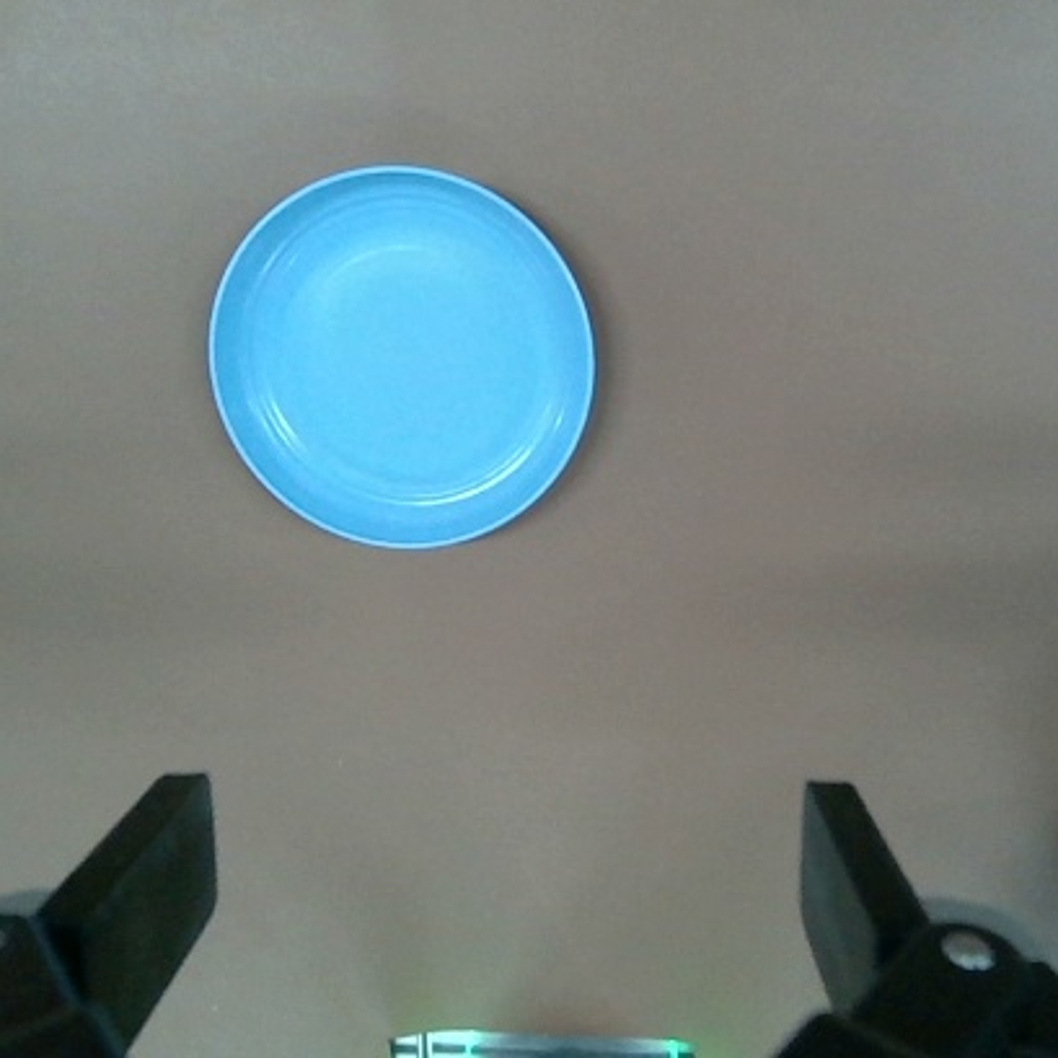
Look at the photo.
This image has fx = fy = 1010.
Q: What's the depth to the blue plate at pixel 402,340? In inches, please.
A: about 21.1 inches
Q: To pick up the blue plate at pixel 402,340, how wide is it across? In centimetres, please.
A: about 20.1 centimetres
